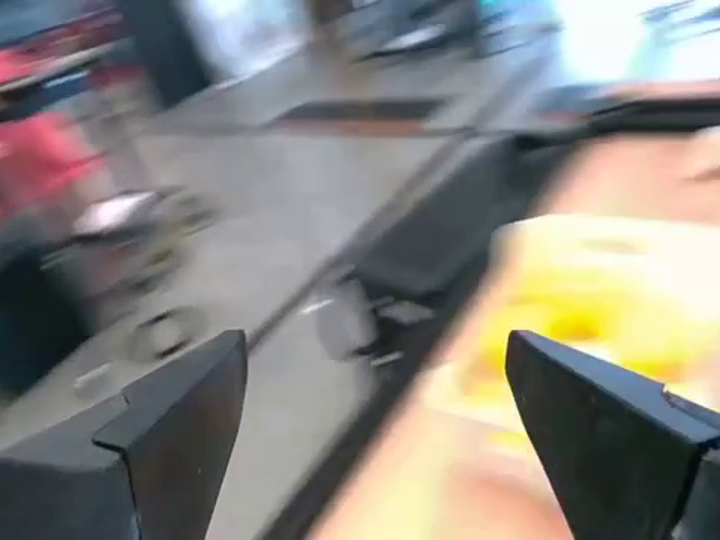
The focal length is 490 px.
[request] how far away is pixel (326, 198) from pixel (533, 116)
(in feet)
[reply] 4.1 ft
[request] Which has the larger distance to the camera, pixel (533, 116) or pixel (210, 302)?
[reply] Pixel (533, 116)
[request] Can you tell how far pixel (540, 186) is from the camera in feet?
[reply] 1.8 ft
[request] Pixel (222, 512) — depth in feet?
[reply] 4.2 ft
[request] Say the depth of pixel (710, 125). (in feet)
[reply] 1.9 ft
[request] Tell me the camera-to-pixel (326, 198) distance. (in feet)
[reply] 8.5 ft
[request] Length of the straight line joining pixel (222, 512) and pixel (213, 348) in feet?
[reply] 4.6 ft
